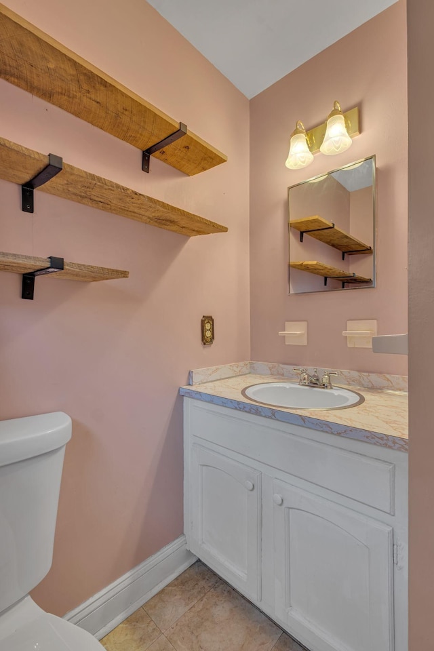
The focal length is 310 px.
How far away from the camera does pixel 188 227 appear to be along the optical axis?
1336 mm

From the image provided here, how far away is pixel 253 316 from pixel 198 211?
2.22 feet

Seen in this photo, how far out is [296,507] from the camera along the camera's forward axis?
3.34 feet

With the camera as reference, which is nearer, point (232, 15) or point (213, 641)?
point (213, 641)

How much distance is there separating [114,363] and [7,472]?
0.49 metres

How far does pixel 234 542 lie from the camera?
4.05 feet

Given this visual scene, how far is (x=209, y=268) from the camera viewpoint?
160 cm

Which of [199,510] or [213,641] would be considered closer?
[213,641]

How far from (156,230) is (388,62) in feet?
3.98

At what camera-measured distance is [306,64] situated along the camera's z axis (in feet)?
5.18

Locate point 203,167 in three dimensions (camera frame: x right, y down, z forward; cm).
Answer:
(-6, -71, 140)

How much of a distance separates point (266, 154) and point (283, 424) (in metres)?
1.49

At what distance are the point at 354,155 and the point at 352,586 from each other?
1.63 metres

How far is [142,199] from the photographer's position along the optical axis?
41.2 inches

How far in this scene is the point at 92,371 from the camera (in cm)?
115

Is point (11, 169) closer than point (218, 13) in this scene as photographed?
Yes

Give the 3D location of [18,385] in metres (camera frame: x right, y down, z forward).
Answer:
(-0.62, 0.19, 0.96)

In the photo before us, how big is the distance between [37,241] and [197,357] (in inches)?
33.2

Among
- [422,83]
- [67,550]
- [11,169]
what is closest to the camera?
[422,83]

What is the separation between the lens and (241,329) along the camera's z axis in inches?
70.9

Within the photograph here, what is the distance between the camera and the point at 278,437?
1.07 m

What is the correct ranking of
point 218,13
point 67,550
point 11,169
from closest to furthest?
point 11,169, point 67,550, point 218,13

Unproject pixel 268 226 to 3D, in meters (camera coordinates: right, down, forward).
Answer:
(0.29, -0.56, 1.76)
